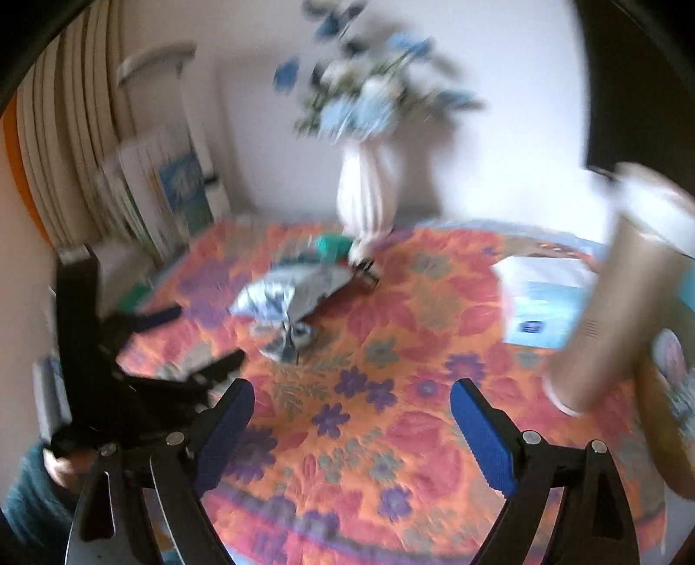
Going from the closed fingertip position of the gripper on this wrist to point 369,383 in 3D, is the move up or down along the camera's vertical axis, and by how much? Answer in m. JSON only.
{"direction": "down", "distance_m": 0.030}

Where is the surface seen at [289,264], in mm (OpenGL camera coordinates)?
(-70, 50, -298)

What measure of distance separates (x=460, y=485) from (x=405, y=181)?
464mm

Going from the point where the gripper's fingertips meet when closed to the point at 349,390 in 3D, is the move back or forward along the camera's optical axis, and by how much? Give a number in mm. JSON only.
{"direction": "forward", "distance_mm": 97}

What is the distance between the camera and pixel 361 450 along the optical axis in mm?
184

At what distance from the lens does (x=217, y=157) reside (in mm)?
496

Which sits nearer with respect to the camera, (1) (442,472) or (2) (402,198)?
(1) (442,472)

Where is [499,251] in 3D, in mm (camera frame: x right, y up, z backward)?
(220, 83, -346)

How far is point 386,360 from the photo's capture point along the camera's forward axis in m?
0.245

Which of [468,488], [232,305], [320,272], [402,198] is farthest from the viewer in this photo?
[402,198]

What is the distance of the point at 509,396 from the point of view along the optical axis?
194mm

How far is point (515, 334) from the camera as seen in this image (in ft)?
0.723

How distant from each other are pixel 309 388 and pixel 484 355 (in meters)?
0.168

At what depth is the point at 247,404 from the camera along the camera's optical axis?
98mm

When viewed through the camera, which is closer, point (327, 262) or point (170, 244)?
point (327, 262)

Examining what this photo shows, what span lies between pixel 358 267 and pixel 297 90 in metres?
0.373

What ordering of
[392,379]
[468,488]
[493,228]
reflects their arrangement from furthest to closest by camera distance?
[493,228]
[392,379]
[468,488]

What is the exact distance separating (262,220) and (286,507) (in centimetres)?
50.2

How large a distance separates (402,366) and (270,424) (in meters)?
0.129

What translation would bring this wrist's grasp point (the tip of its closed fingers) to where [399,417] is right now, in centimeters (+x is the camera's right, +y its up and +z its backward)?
(3.8, -5.2, -7.1)

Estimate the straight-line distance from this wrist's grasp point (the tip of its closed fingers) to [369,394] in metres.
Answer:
0.100

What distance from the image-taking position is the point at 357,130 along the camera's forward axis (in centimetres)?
28.7

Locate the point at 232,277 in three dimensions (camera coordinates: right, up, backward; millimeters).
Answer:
(-184, 48, -389)

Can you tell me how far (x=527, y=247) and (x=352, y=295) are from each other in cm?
28.7

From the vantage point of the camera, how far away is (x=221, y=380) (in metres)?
0.169

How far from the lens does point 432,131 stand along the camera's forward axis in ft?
1.189

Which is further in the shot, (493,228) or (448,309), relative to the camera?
(493,228)
